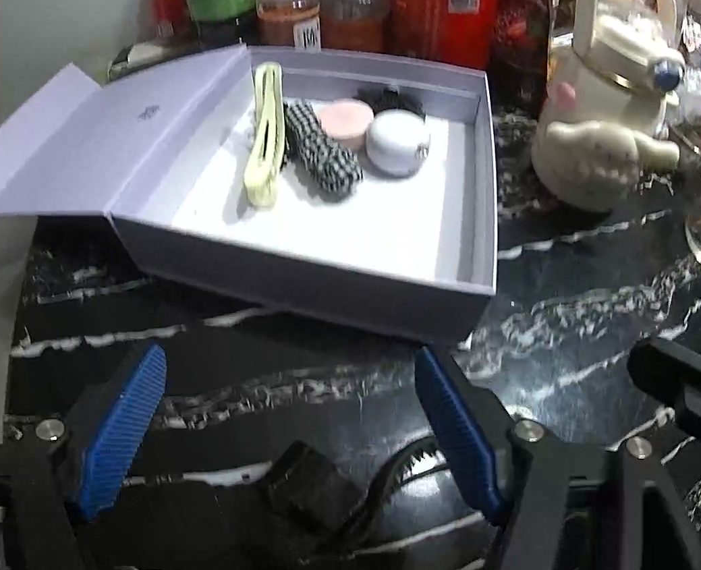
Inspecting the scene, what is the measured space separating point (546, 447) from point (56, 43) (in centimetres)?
61.2

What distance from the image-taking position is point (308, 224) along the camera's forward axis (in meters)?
0.288

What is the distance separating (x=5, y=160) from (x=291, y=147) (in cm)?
31.0

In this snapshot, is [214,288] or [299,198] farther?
[299,198]

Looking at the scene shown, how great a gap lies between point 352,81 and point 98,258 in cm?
26.6

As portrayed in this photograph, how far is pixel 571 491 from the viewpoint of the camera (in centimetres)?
6.9

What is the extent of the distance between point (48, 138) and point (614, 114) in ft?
1.707

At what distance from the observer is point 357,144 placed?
12.45 inches

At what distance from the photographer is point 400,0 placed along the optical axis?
1.015ft

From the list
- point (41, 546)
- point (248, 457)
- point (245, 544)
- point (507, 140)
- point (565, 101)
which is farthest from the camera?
point (507, 140)

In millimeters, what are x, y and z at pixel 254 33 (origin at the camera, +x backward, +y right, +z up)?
(-342, -88, 244)

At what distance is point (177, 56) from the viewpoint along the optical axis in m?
0.387

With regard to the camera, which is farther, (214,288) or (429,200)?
(429,200)

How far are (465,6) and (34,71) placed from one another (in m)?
0.539

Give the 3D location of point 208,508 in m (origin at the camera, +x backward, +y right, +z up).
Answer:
(-0.187, -0.069, -0.120)

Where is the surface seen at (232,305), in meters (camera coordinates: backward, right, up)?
(-0.254, -0.074, -0.014)

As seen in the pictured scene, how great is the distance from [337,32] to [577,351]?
0.341m

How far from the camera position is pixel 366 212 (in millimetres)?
294

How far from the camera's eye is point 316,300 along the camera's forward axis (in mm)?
234

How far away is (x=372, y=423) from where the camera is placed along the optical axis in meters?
0.218

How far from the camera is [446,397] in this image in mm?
98

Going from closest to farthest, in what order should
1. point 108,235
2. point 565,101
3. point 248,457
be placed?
point 248,457 → point 565,101 → point 108,235

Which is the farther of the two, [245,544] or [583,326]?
[583,326]
